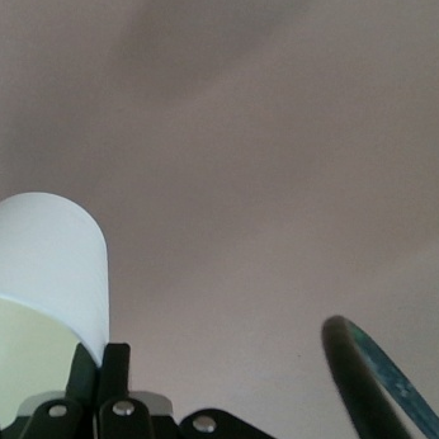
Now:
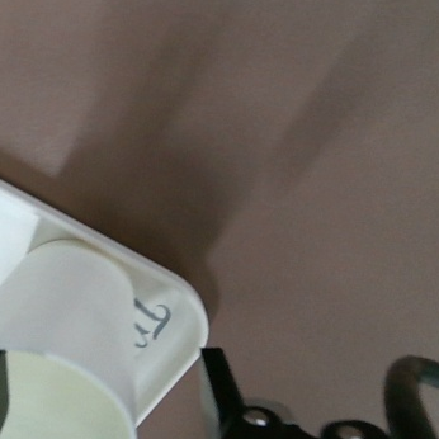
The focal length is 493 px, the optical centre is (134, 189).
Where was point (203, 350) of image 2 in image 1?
on the gripper
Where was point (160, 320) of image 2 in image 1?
out of view
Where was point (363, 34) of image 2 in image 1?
[44, 103]
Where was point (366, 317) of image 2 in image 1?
hidden
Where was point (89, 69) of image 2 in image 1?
out of view
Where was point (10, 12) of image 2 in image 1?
out of view
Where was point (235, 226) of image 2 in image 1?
out of view
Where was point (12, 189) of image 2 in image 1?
out of view
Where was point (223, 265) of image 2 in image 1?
out of view
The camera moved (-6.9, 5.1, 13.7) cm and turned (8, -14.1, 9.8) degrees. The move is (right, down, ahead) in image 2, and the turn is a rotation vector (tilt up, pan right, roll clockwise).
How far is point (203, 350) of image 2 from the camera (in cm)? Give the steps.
Same point in image 1: it moves with the camera, so can't triangulate
Depth ≈ 15.0 cm
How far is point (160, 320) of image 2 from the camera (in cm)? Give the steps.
Same point in image 1: out of view, so can't triangulate
Depth ≈ 24.2 cm
